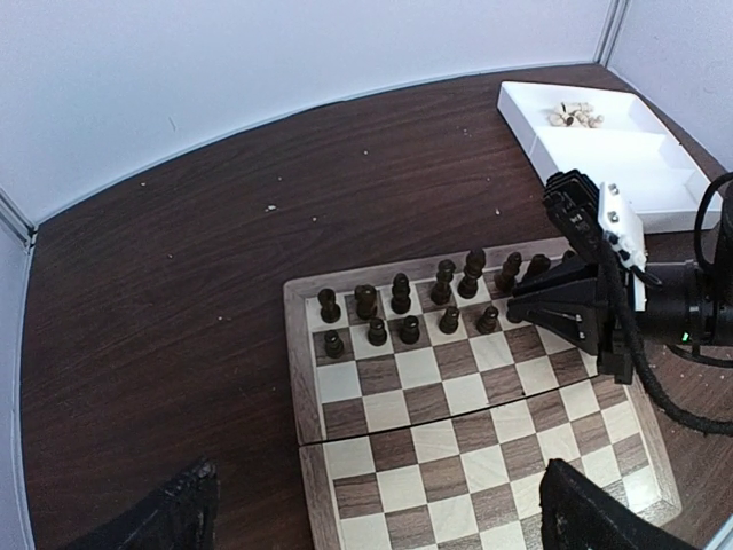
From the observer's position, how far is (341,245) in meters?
0.386

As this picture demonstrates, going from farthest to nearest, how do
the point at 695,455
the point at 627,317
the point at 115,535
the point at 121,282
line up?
the point at 121,282 → the point at 695,455 → the point at 627,317 → the point at 115,535

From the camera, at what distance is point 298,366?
29.3 centimetres

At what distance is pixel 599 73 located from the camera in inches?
24.57

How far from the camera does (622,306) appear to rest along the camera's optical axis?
0.197 metres

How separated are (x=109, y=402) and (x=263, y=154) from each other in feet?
1.149

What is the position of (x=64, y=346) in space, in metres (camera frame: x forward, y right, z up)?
(0.327, -0.346, -0.066)

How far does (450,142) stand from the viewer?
47.4 centimetres

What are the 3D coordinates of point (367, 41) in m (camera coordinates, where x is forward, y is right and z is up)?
(0.496, -0.015, 0.365)

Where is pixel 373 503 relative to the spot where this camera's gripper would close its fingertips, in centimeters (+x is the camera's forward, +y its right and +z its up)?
(14.4, -0.3, -9.6)

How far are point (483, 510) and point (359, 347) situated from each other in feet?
0.512

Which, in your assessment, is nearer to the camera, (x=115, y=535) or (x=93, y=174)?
(x=115, y=535)

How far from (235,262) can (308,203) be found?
10.6cm

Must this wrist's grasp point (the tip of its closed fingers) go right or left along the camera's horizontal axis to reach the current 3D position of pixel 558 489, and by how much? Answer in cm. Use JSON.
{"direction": "right", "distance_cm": 4.5}

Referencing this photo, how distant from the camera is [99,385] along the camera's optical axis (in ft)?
1.001

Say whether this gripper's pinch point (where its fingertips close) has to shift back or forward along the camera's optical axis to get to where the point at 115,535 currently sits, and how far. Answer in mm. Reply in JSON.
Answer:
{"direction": "back", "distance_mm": 42}

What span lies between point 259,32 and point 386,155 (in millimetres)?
247

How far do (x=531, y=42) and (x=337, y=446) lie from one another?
746mm

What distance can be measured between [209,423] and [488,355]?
238 millimetres

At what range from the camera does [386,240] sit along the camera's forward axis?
0.389 m

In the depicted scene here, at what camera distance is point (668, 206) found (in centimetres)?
41.3

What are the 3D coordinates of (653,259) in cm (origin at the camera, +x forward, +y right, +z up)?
(37.3, 32.5, 3.2)

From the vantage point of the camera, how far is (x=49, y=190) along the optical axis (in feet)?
1.415

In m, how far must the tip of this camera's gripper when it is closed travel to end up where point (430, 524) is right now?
0.178

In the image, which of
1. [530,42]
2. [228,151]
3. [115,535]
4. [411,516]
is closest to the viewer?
[115,535]

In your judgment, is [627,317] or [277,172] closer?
[627,317]
